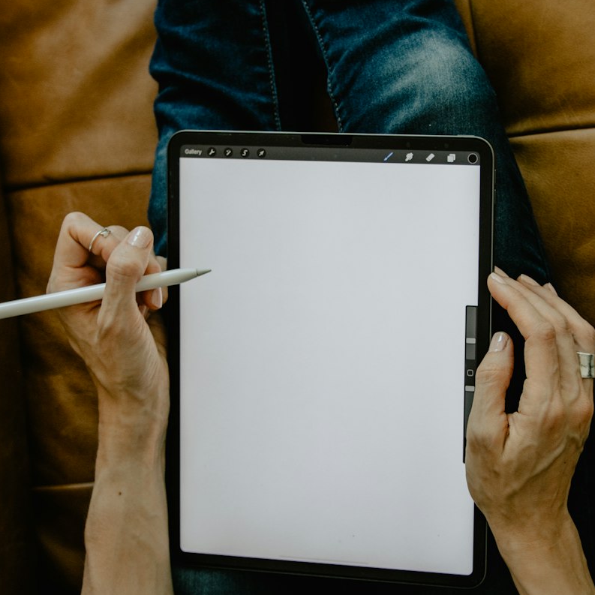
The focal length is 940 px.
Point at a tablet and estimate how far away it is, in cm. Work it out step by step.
Pixel: (329, 353)
Opposite edges: (325, 573), (329, 134)
Span in pixels = sqrt((329 - 325)**2 + (573 - 134)**2) = 439 px
True span ~ 28.4 cm
Depth = focal length * true span / span in pixels = 940 * 28.4 / 439 = 60.8 cm
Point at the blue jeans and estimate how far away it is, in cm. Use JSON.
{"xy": [386, 64], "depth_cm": 64.0}
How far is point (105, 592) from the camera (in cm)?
59.0
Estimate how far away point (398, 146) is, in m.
0.587
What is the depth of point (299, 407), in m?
0.615
